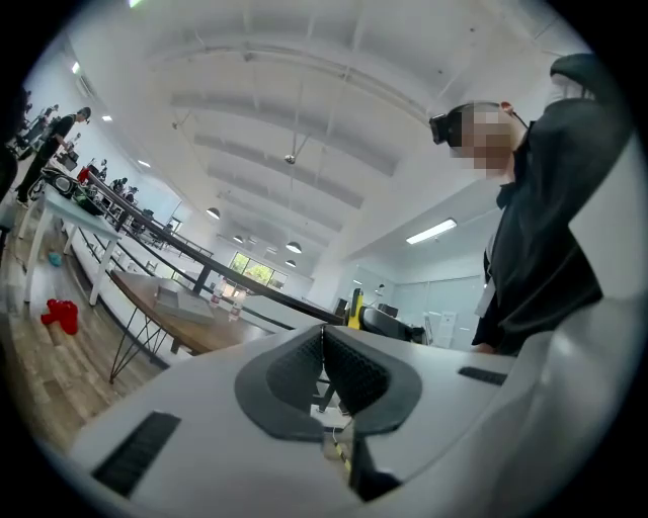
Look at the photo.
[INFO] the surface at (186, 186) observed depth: 4.18 meters
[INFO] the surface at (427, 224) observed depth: 1.44 meters
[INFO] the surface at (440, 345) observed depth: 2.17 meters
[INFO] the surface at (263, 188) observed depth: 4.95 meters
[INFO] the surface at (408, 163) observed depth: 2.02 meters
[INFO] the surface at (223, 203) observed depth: 6.35 meters
